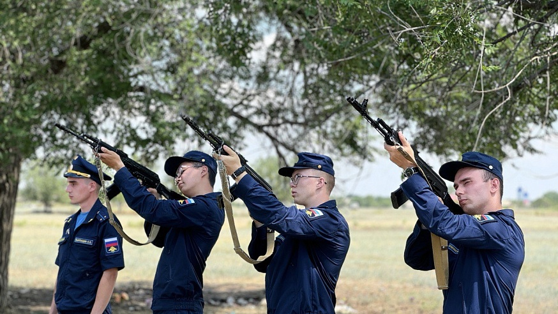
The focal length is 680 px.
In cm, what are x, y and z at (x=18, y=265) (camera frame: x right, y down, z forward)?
(-811, 337, 2108)

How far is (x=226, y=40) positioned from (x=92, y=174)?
3.30 metres

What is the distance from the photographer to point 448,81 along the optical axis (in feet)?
20.0

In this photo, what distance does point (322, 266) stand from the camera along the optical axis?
170 inches

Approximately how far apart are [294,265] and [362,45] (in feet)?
8.07

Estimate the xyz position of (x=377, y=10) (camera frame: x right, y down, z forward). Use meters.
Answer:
(0.82, -1.22, 5.61)

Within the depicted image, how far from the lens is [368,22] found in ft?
19.0

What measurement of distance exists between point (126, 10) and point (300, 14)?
253 centimetres

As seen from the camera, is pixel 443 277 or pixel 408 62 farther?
pixel 408 62

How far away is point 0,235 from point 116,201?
217ft

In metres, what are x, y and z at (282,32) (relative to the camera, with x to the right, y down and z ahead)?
(0.06, -1.97, 10.70)

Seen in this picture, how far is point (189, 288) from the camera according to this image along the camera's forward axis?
4.91m

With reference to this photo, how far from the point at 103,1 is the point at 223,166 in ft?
19.9

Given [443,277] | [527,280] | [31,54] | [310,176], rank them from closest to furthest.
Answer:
[443,277] → [310,176] → [31,54] → [527,280]

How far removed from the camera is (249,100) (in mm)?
11312

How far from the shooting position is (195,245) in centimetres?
504

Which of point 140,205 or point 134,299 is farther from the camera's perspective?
point 134,299

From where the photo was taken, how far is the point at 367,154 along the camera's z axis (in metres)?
11.7

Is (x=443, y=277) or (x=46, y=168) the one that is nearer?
(x=443, y=277)

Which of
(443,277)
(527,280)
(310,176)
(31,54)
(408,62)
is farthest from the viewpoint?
(527,280)

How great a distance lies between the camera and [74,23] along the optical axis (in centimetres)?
984

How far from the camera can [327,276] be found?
4328 mm

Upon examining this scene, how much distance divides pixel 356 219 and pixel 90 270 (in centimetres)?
6781
